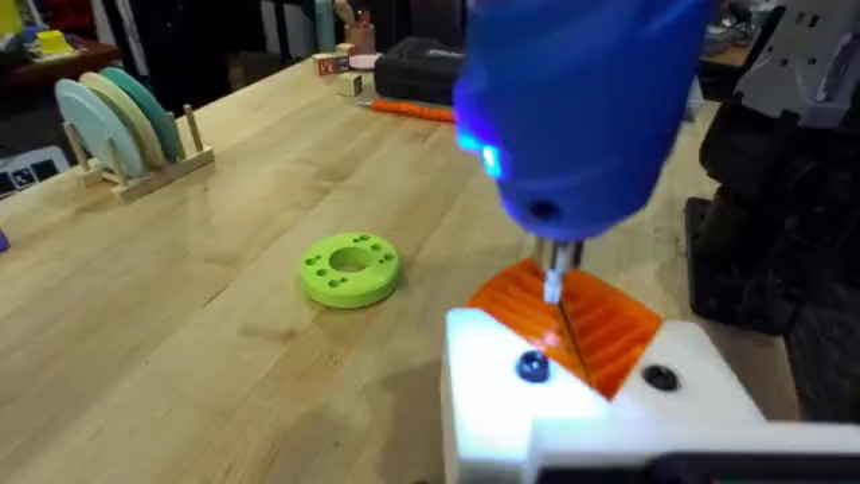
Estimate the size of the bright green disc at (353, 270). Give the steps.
True size ≈ 8.7 cm
Edge pixels: (298, 270), (399, 270)
Apparent size = 399 - 298 = 101 px
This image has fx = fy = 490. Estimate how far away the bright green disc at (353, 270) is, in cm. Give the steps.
Distance = focal length × true size / apparent size = 490 × 8.7 / 101 = 42.2 cm
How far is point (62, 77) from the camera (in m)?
1.287
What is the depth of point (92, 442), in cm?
30.9
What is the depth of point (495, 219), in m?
0.529
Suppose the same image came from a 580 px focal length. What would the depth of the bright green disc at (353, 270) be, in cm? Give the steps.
Distance = focal length × true size / apparent size = 580 × 8.7 / 101 = 50.0 cm
